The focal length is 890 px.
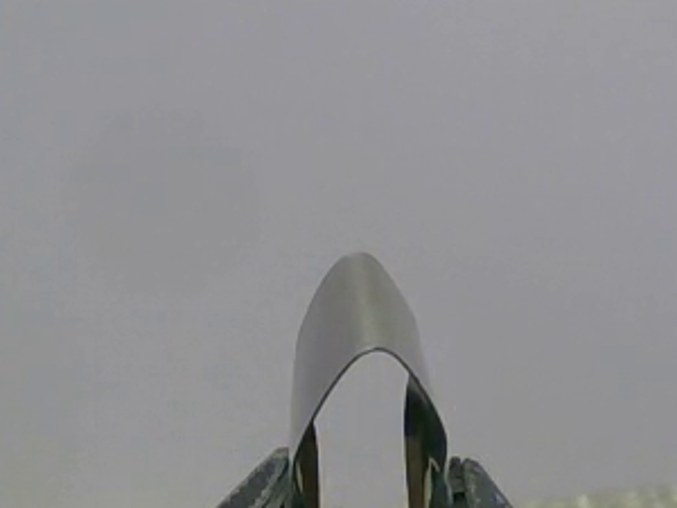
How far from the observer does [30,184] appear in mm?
531

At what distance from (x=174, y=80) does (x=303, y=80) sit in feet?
0.240

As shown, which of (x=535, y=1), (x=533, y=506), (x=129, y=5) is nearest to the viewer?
(x=129, y=5)

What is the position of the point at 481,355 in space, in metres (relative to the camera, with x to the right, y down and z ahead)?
(0.103, 0.073, 0.625)

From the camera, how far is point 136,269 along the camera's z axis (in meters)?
0.560

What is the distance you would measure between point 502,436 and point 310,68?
0.304 meters

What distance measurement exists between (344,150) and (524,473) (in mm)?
294

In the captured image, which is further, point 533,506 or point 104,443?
point 533,506

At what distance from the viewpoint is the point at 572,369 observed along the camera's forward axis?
25.37 inches

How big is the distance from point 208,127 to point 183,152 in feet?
0.068

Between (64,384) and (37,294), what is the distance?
6.3 centimetres

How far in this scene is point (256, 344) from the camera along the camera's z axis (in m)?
0.590

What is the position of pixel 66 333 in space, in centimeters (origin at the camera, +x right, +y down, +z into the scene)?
(-16.8, 5.0, 56.4)

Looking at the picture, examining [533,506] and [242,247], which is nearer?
[242,247]

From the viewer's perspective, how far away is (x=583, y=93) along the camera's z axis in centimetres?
57.2

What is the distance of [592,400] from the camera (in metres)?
0.658

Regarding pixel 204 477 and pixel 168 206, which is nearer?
pixel 168 206

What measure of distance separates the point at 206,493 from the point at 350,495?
0.105 meters

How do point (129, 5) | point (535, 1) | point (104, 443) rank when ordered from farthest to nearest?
point (104, 443)
point (535, 1)
point (129, 5)

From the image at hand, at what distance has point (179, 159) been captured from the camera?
54.2 centimetres

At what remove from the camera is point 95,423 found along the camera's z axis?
0.585 m

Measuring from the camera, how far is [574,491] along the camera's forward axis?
2.244ft

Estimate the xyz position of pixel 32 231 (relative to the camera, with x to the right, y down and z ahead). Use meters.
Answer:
(-0.178, -0.012, 0.541)
